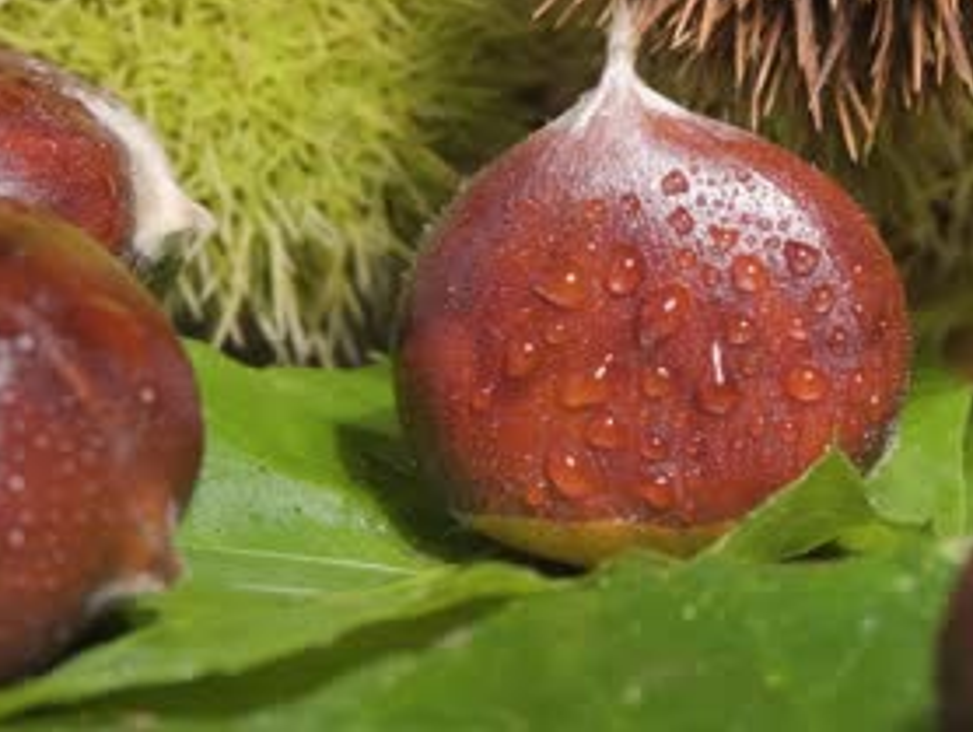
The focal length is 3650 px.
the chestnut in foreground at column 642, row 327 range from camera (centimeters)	21.6
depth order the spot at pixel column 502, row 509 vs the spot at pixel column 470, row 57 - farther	spot at pixel column 470, row 57
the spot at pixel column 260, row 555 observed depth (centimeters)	22.0
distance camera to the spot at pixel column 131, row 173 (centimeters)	22.2
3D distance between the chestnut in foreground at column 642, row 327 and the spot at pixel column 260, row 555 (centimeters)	2.7
